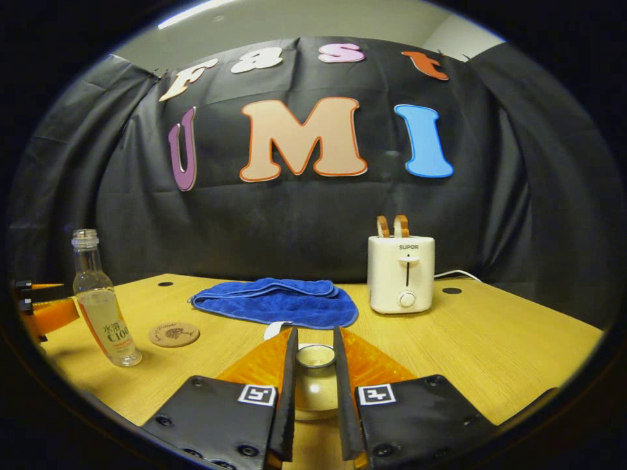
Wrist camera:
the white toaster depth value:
376 mm
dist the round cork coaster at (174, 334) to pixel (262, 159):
545 mm
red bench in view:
N
